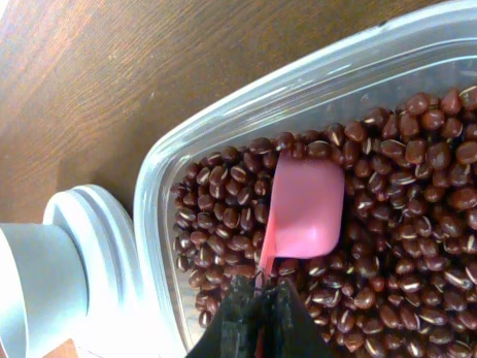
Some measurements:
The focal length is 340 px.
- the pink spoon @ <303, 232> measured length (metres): 0.03
